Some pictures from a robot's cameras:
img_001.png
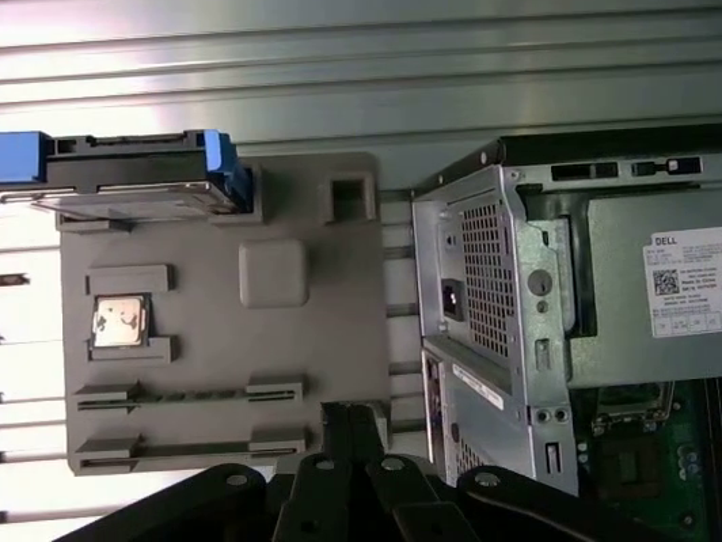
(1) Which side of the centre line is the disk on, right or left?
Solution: left
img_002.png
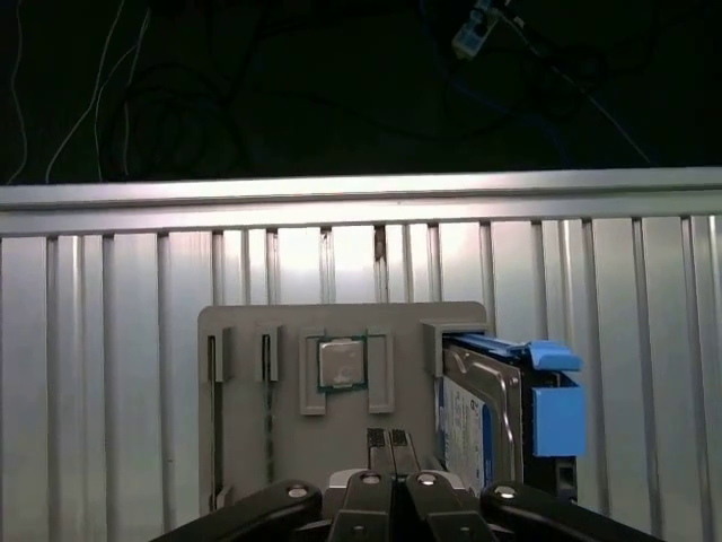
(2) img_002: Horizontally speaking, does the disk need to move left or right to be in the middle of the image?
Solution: left
